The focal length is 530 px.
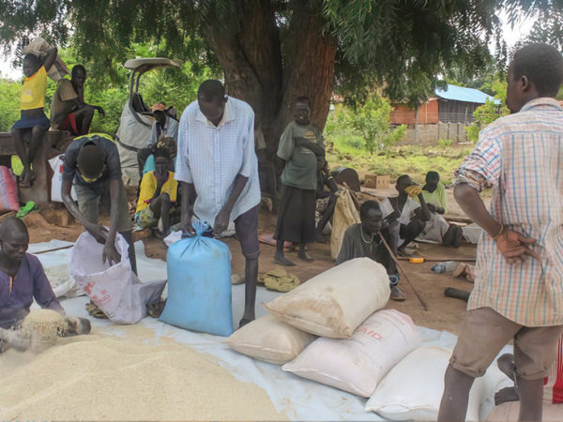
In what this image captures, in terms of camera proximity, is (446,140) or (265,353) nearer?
(265,353)

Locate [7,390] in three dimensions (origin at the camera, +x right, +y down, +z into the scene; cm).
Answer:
(-121, 79, 233)

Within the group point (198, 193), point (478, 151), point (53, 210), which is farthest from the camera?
point (53, 210)

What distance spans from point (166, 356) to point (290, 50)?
15.6 feet

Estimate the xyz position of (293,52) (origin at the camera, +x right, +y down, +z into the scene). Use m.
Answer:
(0.14, -1.93, 6.39)

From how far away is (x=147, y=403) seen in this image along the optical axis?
2152 mm

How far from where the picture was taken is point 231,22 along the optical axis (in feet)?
17.9

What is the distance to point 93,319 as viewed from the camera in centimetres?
345

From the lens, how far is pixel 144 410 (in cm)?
211

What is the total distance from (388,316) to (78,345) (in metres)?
1.63

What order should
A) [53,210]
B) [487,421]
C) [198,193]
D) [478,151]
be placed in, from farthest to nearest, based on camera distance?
[53,210] → [198,193] → [487,421] → [478,151]

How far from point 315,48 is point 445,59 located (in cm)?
149

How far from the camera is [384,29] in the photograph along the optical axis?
12.3 feet

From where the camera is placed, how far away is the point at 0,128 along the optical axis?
1212 cm

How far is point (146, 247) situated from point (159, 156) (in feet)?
3.17

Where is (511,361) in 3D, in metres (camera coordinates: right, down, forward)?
(0.97, 0.64, 2.23)

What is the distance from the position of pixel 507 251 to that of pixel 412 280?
116 inches

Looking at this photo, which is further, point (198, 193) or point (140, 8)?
point (140, 8)

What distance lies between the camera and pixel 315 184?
17.3 feet

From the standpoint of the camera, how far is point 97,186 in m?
3.62

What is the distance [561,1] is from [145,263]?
398 cm

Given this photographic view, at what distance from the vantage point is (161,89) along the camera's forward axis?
11.2 meters

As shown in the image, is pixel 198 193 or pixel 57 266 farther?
pixel 57 266
